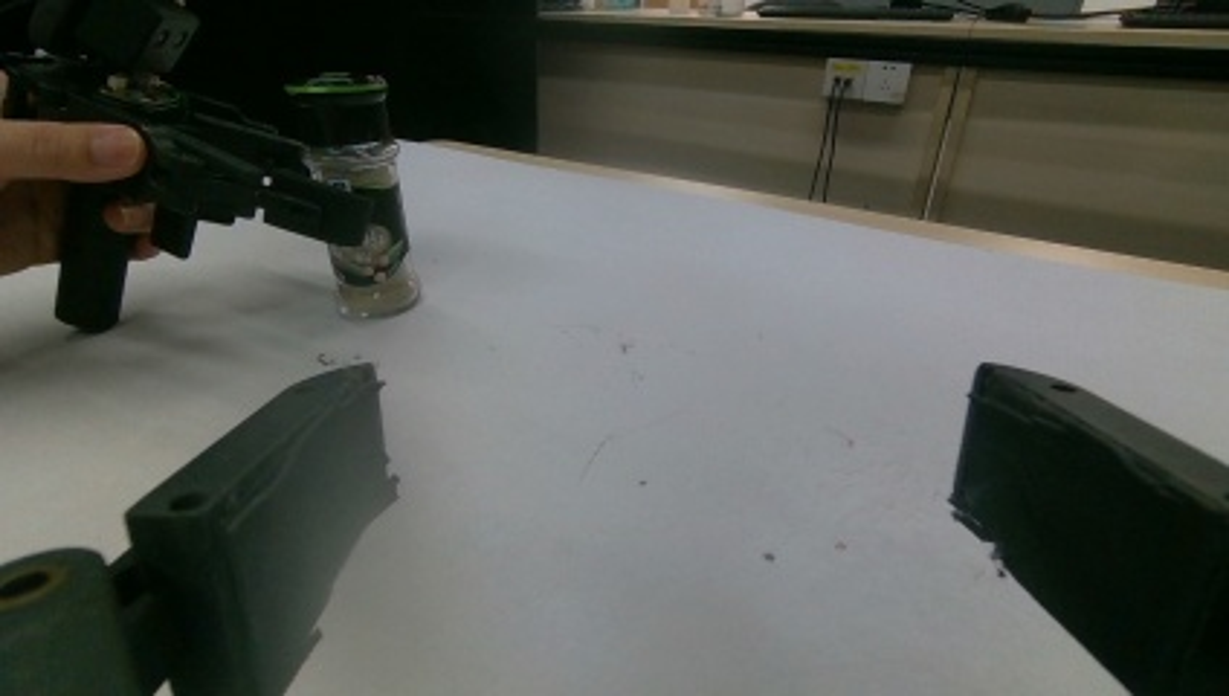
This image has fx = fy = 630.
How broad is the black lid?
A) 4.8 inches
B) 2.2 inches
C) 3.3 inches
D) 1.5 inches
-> D)
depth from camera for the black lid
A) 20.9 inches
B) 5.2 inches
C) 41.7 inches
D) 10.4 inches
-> D)
